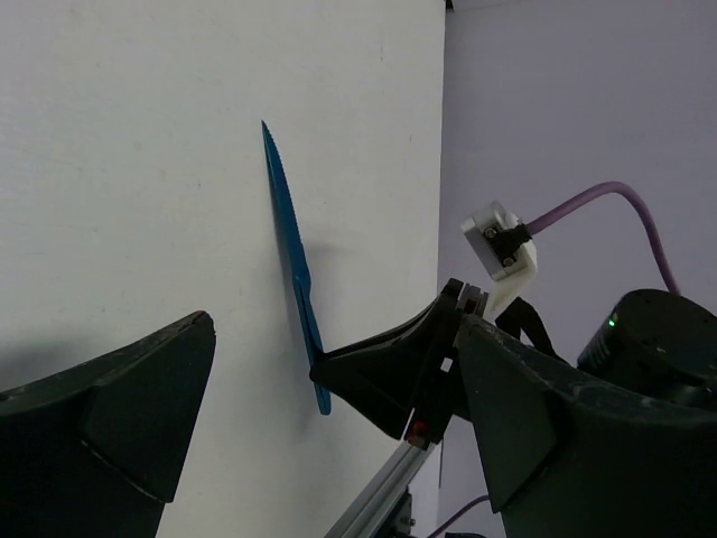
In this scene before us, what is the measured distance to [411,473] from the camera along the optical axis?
62.9cm

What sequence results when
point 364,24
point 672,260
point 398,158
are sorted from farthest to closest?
point 672,260 > point 398,158 > point 364,24

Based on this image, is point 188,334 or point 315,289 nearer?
point 188,334

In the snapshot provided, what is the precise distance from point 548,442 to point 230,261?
8.51 inches

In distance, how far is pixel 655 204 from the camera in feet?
2.116

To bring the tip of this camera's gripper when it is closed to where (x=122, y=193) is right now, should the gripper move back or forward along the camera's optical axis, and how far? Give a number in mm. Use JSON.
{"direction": "forward", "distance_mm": 46}

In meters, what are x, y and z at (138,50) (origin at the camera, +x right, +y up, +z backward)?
(-0.097, 0.102, -0.199)

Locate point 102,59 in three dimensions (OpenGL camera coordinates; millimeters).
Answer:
(-104, 90, -183)

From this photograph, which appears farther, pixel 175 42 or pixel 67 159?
pixel 175 42

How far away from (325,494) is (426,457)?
0.354 m

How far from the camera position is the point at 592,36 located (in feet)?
2.216

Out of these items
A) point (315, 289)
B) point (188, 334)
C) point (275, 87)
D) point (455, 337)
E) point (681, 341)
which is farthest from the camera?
point (315, 289)

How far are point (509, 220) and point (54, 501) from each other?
9.29 inches

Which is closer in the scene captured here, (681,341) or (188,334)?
(188,334)

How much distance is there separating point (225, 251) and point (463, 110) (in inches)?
24.73

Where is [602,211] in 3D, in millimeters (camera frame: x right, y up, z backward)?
(390, 96, -675)

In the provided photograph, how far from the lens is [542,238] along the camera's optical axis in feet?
2.329

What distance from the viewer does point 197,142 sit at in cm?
23.5

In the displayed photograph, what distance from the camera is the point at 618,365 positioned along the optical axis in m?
0.211

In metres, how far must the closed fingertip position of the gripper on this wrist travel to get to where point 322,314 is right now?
0.222

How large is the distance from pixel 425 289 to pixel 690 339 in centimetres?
45.6

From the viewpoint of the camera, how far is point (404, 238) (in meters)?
0.562

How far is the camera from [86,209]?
7.12 inches

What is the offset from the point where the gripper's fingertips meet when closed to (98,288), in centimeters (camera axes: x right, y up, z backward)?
(-10.3, 1.0, -3.8)

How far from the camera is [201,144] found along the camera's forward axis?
23.6 centimetres

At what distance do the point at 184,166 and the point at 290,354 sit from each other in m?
0.161

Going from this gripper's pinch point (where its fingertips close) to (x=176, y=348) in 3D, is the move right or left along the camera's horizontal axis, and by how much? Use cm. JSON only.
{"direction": "left", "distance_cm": 4.2}
